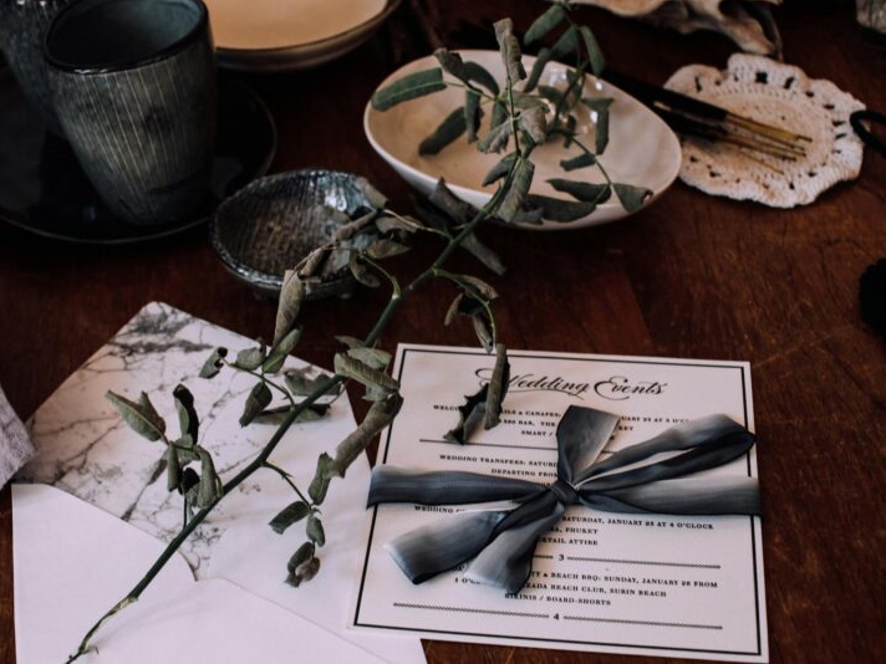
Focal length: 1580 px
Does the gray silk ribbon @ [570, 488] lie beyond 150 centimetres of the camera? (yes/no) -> no
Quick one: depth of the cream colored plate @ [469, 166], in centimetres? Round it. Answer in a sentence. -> From where the picture was taken, the cream colored plate @ [469, 166] is about 73 centimetres away.
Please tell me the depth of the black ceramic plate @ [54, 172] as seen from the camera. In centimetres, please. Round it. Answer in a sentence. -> Along the camera's viewing axis, the black ceramic plate @ [54, 172] is 73 centimetres out.
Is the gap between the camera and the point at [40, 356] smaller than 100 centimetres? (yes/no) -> yes
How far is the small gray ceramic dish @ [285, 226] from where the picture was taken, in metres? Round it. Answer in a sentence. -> In camera coordinates, the small gray ceramic dish @ [285, 226] has a depth of 0.69 metres.
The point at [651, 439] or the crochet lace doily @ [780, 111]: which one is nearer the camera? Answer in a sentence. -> Checking the point at [651, 439] against the crochet lace doily @ [780, 111], the one with less depth is the point at [651, 439].
